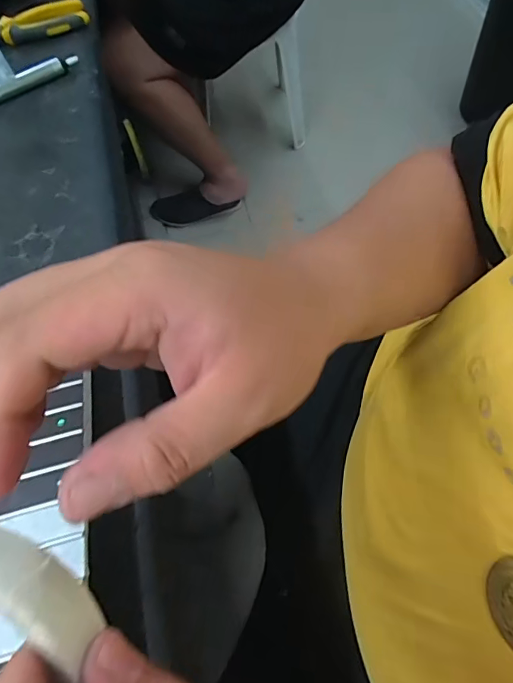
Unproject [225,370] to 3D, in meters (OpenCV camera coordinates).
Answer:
(-0.011, 0.009, 0.159)

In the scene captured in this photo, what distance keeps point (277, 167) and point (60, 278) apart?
1.640m

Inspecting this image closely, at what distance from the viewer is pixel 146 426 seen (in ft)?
0.502

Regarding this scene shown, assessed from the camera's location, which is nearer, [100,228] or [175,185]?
[100,228]

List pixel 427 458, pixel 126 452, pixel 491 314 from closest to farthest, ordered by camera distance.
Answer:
pixel 126 452 < pixel 491 314 < pixel 427 458

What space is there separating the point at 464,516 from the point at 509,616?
0.154 ft

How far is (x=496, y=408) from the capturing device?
26.2 centimetres

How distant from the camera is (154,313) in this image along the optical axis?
0.148 metres

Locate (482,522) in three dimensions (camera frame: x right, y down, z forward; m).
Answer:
(0.126, 0.097, 0.276)

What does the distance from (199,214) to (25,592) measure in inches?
48.74

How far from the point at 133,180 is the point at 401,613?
1.233 metres

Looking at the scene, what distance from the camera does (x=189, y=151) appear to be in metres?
1.156

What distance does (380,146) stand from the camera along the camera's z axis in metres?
1.663

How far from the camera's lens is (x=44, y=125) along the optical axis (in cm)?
46.5

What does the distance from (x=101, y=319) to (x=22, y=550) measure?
7.8cm

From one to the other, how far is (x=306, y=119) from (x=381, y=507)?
149.8 centimetres

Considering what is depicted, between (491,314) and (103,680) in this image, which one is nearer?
(103,680)

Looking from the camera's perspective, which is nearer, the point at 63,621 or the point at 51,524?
the point at 63,621

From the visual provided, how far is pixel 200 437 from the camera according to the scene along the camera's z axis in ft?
0.507

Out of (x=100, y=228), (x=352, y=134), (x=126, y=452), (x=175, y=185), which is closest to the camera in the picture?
(x=126, y=452)

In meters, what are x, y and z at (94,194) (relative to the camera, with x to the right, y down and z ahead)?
(-0.154, -0.140, 0.416)

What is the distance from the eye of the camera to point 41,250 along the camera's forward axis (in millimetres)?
394

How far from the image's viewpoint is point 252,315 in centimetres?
16.2
